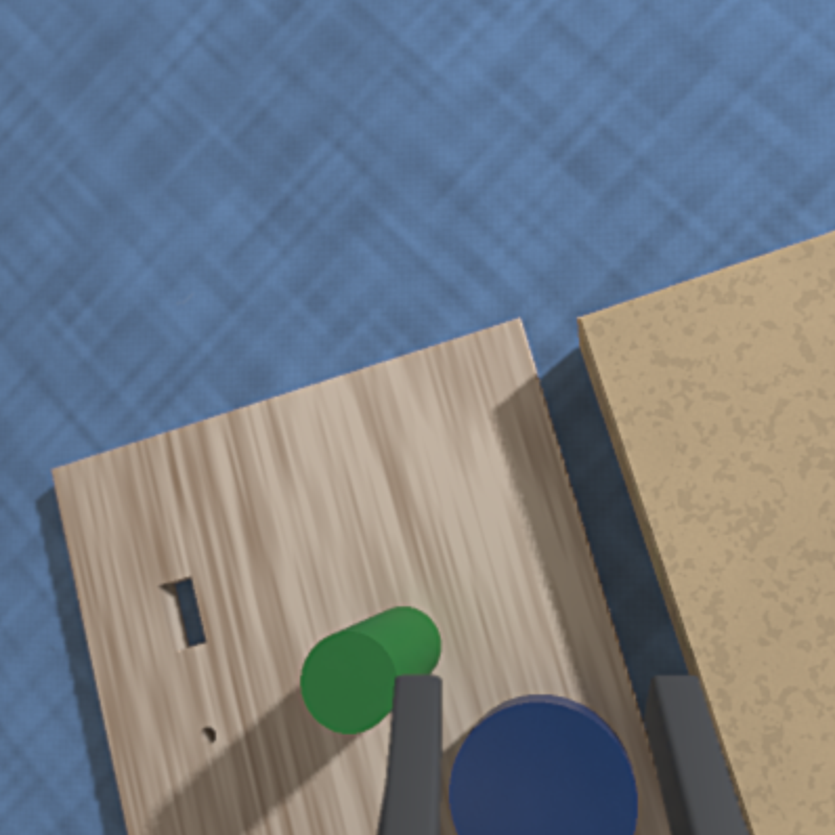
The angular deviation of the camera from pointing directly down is 14 deg.
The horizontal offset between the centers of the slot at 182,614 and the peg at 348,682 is 0.060 m.
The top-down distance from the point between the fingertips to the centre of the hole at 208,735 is 0.098 m.
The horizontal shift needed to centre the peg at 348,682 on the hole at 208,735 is 0.057 m.
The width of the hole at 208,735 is 0.005 m.
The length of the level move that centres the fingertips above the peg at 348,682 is 0.042 m.
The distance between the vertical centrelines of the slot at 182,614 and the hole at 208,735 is 0.032 m.
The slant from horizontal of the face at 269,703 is 0 deg.
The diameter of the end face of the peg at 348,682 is 0.019 m.
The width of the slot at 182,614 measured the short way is 0.010 m.
